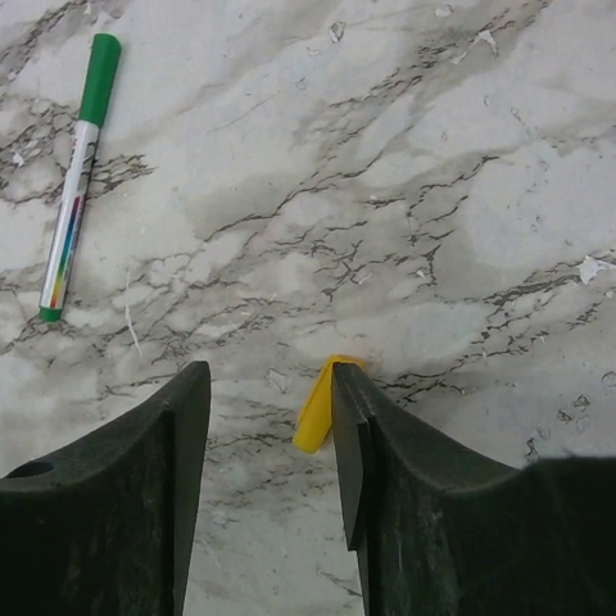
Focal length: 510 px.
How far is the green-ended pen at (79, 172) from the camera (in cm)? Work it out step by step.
True size ≈ 14.2 cm
Endpoints: (48, 321), (109, 35)
Apparent size = √((109 − 48)² + (321 − 35)²) = 292 px
Depth = focal length × true size ÷ apparent size = 510 × 14.2 ÷ 292 = 24.8 cm
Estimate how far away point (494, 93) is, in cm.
18.0
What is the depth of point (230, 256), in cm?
22.1
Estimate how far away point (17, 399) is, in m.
0.272
